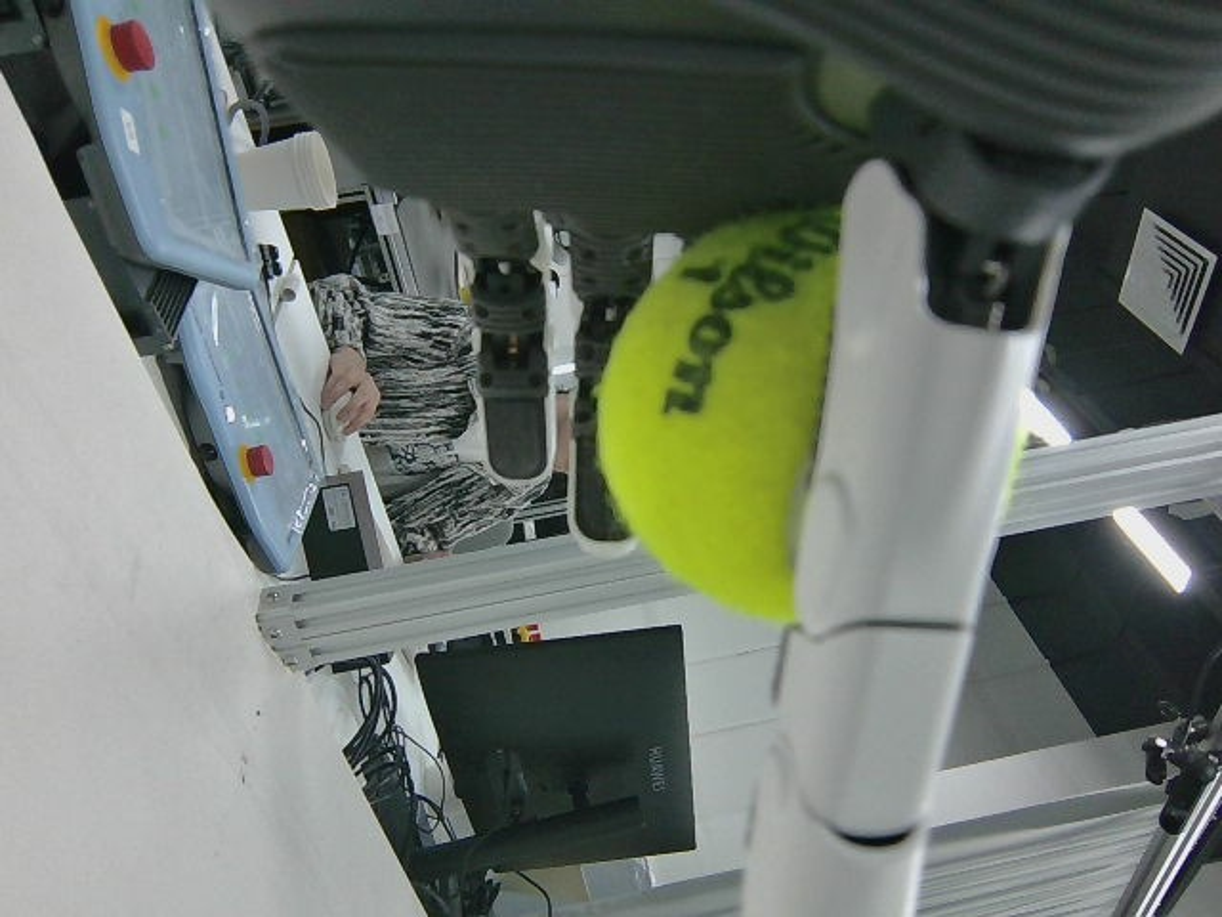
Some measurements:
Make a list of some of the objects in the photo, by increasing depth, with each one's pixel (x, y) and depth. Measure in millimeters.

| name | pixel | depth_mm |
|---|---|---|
| aluminum profile beam | [310, 625] | 652 |
| white paper cup | [296, 172] | 918 |
| black computer monitor | [562, 751] | 1159 |

